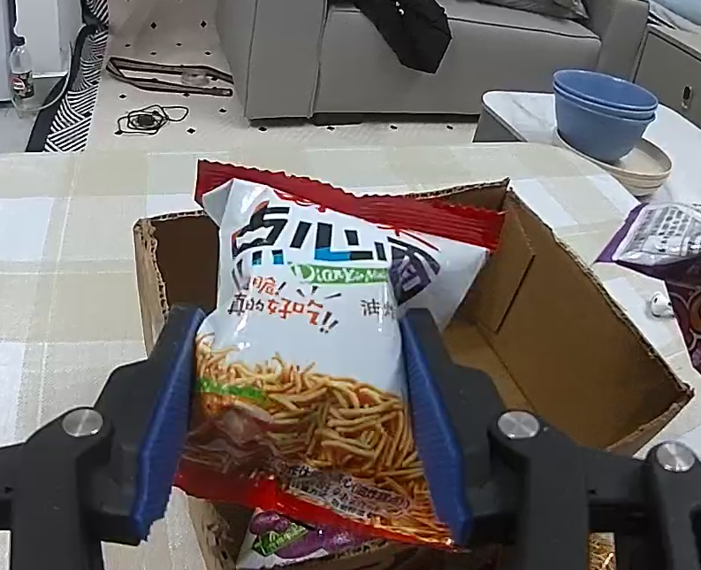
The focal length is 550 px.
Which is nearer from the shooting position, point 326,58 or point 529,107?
point 529,107

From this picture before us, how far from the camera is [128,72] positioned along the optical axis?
2163 mm

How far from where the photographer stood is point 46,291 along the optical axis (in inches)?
15.76

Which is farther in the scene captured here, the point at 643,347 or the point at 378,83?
the point at 378,83

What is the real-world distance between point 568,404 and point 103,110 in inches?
84.89

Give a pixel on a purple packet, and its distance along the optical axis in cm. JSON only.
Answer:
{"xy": [283, 536], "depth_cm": 23.4}

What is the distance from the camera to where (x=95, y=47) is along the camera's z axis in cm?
216.2

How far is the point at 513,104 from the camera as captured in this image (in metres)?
1.207

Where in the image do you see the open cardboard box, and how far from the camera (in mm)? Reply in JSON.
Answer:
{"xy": [575, 333], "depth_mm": 331}

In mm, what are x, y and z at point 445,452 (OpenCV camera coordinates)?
(15, 27, 84)

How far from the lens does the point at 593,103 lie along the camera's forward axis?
848 millimetres

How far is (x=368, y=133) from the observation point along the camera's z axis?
213.9 centimetres

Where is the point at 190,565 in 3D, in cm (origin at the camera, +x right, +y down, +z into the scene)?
(-8.7, 16.7, 27.8)

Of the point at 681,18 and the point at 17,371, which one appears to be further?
the point at 681,18

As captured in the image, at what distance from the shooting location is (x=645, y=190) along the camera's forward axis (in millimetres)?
901

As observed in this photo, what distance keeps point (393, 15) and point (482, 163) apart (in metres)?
1.336

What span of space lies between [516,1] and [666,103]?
0.839m

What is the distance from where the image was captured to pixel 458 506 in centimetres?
7.5

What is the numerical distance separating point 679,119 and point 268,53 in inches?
55.64
